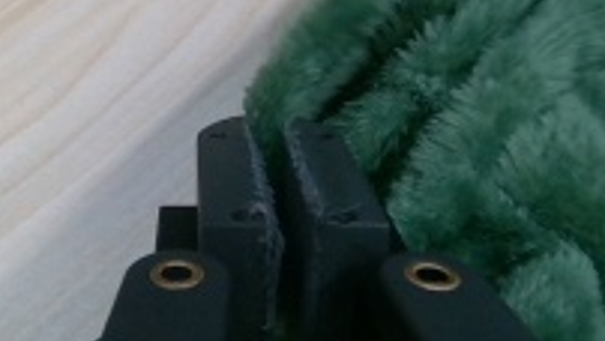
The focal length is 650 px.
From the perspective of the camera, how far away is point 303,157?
9.7 cm

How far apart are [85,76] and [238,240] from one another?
0.146 m

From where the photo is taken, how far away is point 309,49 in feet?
0.430

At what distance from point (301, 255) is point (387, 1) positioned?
0.063 meters

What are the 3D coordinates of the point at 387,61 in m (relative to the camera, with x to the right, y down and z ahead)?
(0.017, -0.022, 0.134)

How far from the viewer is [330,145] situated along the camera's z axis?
0.340 feet

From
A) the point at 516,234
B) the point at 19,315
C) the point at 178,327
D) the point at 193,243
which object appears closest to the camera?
the point at 178,327

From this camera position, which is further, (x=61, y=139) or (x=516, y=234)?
(x=61, y=139)

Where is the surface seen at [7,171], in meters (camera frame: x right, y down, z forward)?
(-0.088, 0.001, 0.184)

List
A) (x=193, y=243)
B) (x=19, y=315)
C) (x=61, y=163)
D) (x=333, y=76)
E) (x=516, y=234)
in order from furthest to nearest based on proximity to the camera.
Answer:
(x=61, y=163), (x=19, y=315), (x=333, y=76), (x=516, y=234), (x=193, y=243)

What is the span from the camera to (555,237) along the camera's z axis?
0.354 ft

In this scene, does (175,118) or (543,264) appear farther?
(175,118)

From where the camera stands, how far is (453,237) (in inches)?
4.48

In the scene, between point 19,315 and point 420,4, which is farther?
point 19,315

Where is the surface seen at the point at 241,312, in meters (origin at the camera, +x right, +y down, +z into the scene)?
(-0.008, 0.018, 0.083)

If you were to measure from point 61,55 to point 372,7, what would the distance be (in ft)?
0.408

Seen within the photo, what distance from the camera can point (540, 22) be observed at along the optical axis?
0.488 ft

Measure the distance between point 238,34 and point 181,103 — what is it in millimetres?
36

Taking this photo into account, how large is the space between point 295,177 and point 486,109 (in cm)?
4.5

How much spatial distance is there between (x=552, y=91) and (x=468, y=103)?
1.12 inches

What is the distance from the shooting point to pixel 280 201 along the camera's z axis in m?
0.106

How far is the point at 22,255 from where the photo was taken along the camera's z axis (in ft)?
0.567

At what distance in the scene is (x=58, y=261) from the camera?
17.4 cm
